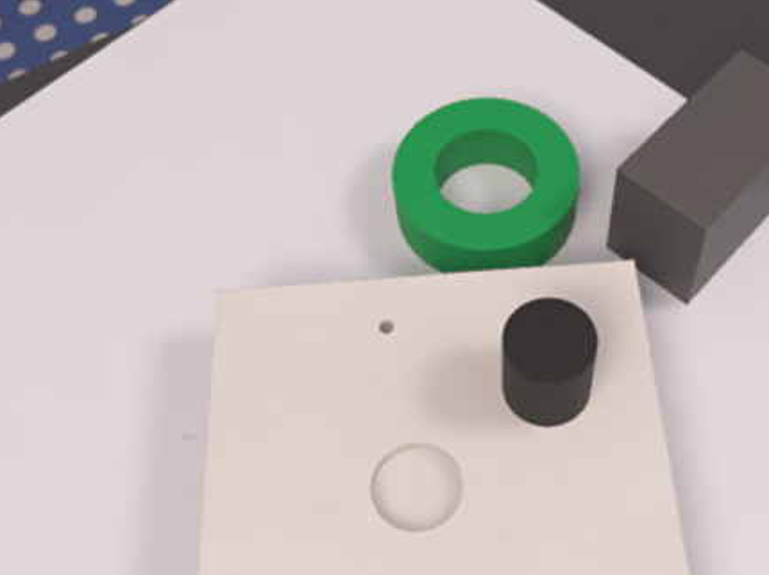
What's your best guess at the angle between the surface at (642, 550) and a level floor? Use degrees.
0°
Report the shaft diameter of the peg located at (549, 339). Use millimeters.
24 millimetres
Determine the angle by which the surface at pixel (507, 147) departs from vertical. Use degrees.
0°
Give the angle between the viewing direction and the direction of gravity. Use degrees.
30°
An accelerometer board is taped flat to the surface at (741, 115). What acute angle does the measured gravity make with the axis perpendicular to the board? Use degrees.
0°
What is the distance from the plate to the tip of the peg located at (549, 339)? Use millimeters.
26 millimetres
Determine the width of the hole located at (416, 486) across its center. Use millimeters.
23 millimetres
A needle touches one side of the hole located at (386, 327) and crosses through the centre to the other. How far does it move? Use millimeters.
4 millimetres
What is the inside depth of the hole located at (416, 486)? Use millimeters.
5 millimetres
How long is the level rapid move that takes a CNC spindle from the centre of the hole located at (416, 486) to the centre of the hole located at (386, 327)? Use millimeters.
46 millimetres
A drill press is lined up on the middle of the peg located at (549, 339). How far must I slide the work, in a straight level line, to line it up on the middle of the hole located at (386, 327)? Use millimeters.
47 millimetres
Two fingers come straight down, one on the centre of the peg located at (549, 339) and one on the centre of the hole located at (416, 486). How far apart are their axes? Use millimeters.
43 millimetres
